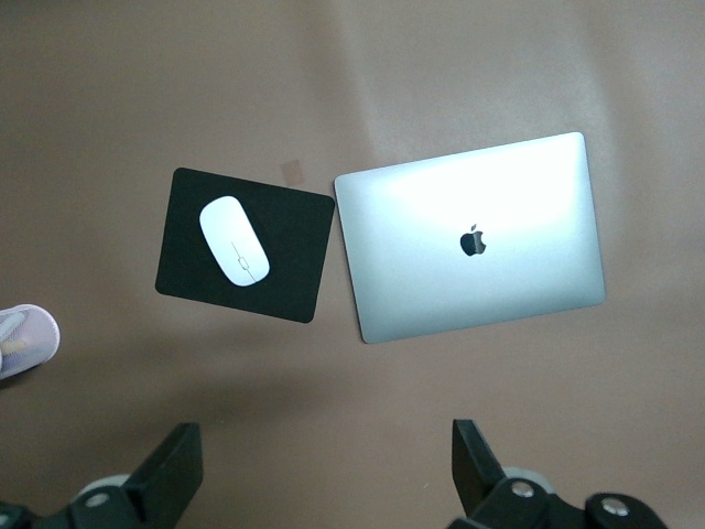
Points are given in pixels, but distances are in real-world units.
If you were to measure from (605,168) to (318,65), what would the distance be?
368 millimetres

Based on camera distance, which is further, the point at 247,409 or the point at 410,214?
the point at 247,409

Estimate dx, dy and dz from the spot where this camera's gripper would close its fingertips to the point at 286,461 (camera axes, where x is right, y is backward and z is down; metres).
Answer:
(-0.081, -0.396, 0.191)

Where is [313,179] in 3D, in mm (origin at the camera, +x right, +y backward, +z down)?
(-52, -527, -111)

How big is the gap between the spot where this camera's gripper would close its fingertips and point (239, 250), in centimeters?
38.6

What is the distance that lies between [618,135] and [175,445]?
0.572 metres

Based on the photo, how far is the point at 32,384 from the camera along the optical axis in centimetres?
56.5

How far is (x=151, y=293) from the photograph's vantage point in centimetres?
54.8

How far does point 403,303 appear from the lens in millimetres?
531

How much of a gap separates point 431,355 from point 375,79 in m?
0.346

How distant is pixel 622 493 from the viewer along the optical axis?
54.6cm

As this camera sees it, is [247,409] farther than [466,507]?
Yes

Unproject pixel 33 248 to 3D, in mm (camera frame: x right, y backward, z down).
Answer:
(-418, -549, -27)

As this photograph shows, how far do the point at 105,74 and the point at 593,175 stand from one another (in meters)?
0.613

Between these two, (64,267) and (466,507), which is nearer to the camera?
(466,507)

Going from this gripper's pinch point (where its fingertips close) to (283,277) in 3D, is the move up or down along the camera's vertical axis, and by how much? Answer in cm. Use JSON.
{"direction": "up", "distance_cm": 5.2}

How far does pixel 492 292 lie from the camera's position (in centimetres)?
52.6

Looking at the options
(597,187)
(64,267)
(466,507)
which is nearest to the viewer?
(466,507)

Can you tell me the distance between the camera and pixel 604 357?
1.746 feet

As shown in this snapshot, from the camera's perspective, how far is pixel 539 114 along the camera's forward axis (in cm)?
51.0

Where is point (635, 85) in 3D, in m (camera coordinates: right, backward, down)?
(0.332, -0.503, -0.219)

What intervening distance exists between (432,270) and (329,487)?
31.7cm

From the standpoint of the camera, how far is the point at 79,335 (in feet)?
1.826

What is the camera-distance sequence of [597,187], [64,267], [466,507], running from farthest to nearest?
1. [64,267]
2. [597,187]
3. [466,507]

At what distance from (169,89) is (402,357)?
17.45 inches

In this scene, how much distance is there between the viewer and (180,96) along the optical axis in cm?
52.5

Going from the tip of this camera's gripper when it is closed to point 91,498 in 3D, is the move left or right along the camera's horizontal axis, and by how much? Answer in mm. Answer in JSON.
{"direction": "left", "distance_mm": 54}
